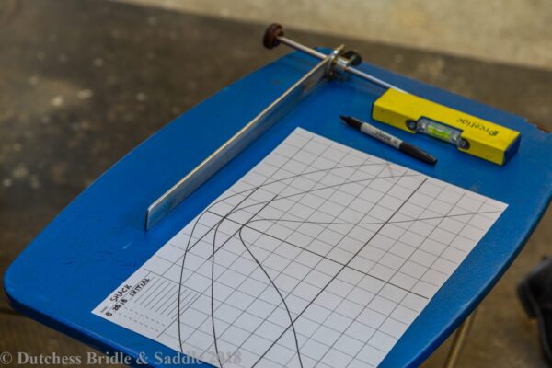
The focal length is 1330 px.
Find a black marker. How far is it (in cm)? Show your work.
Location: (390, 140)
Edge pixels: (340, 116), (436, 162)
Size in the image = sqrt((436 - 340)^2 + (162 - 116)^2) = 106 px
Actual size: about 13.1 cm
Distance from the camera = focal length * actual size / size in the image = 1330 * 13.1 / 106 = 164.4 cm
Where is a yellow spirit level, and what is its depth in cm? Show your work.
Location: (447, 125)
Edge pixels: (375, 101), (517, 149)
Size in the image = sqrt((517 - 375)^2 + (149 - 101)^2) = 150 px
Actual size: about 18.6 cm
Distance from the camera = focal length * actual size / size in the image = 1330 * 18.6 / 150 = 164.9 cm
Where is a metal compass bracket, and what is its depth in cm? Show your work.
Location: (263, 119)
Edge pixels: (145, 222), (344, 47)
Size in the image = sqrt((344 - 145)^2 + (222 - 47)^2) = 265 px
Actual size: about 32.7 cm
Distance from the camera = focal length * actual size / size in the image = 1330 * 32.7 / 265 = 164.1 cm
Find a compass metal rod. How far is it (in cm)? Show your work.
Location: (281, 39)
Edge pixels: (266, 33), (406, 92)
Size in the image = sqrt((406 - 266)^2 + (92 - 33)^2) = 152 px
Actual size: about 20.3 cm
Distance from the camera = focal length * actual size / size in the image = 1330 * 20.3 / 152 = 177.6 cm
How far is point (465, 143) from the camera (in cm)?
162.6
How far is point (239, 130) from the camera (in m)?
1.655
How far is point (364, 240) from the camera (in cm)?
150.2
